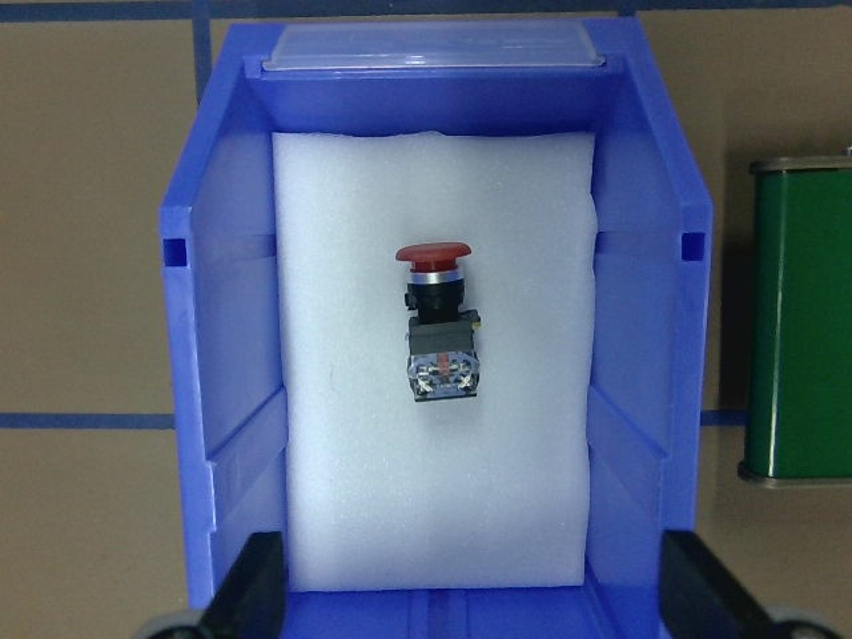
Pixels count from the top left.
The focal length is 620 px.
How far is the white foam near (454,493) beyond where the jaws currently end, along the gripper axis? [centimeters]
roughly 18.5 cm

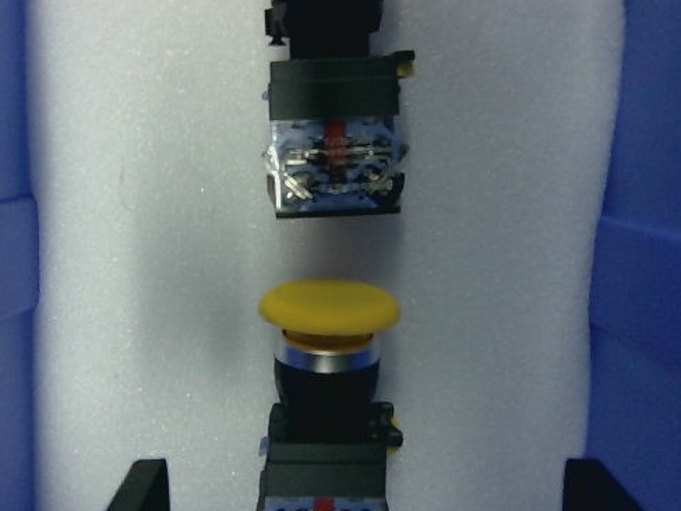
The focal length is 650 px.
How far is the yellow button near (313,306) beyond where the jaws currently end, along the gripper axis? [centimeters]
roughly 1.7 cm

